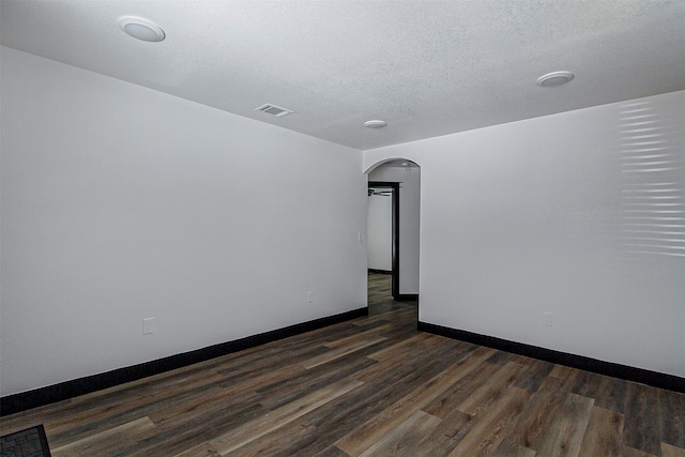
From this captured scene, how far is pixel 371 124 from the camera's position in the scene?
3.82 metres

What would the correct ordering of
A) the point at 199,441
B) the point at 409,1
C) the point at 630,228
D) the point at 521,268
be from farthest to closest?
the point at 521,268, the point at 630,228, the point at 199,441, the point at 409,1

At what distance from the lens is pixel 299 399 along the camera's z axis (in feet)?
8.48

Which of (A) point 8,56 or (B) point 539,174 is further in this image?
(B) point 539,174

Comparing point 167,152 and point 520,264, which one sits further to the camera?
point 520,264

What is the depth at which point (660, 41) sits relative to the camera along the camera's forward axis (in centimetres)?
208

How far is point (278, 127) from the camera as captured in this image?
13.2 feet

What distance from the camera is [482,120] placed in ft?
12.0

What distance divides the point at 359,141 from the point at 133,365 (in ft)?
11.9

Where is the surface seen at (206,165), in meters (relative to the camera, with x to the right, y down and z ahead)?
(-1.38, -0.64, 3.33)

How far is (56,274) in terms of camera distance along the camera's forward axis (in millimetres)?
2488

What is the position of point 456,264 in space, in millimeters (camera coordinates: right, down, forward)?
(1434, 458, 4156)

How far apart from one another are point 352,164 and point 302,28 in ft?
10.1

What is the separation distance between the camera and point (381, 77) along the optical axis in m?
2.64

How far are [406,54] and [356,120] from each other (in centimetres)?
145

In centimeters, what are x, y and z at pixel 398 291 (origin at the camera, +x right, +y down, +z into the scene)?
(107, 120, 630)

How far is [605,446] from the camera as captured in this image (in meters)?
2.06

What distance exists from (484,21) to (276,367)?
3.19 meters

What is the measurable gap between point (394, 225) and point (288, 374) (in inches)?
152

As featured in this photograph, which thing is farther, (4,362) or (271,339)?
(271,339)

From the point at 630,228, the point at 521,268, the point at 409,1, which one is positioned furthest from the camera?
the point at 521,268

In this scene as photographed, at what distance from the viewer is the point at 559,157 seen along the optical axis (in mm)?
3398

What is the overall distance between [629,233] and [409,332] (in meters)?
2.56
